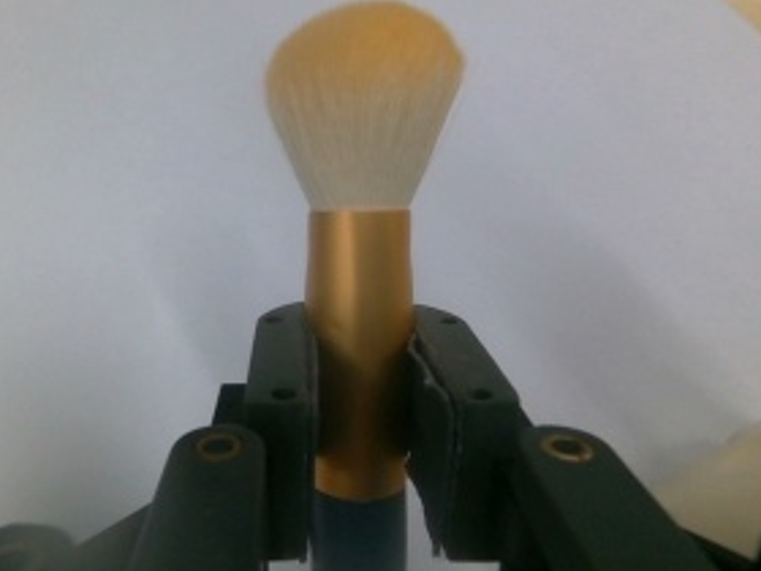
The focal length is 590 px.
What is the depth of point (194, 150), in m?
0.223
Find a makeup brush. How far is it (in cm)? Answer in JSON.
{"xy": [362, 145], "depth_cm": 7.0}
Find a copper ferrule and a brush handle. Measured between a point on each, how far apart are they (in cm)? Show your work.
Copper ferrule: at (357, 286), depth ≈ 7.9 cm
Brush handle: at (357, 528), depth ≈ 8.5 cm
Gap across the image ≈ 3.5 cm
Depth gap = 8.5 - 7.9 = 0.6 cm
Distance = sqrt(gap across the image^2 + depth gap^2) = sqrt(3.5^2 + 0.6^2) = 3.6 cm
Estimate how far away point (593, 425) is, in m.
0.184
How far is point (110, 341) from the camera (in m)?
0.194
